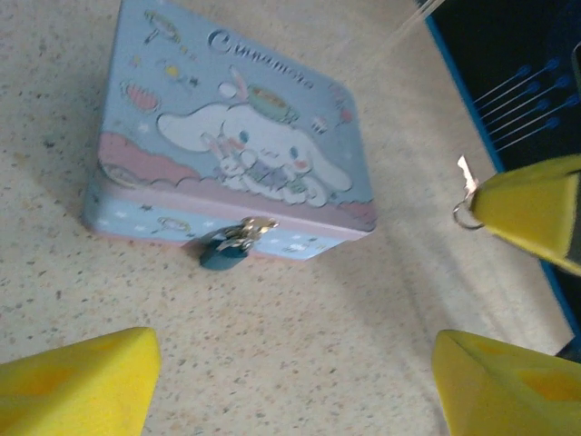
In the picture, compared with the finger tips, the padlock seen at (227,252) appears higher.
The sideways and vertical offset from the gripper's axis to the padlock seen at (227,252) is 4.3 cm to the left and 4.8 cm down.
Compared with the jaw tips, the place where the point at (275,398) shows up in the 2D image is lower.
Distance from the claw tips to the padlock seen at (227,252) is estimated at 13.7 cm.
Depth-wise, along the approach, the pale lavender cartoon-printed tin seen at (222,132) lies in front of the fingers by 12.7 cm.
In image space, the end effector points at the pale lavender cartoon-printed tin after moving up.
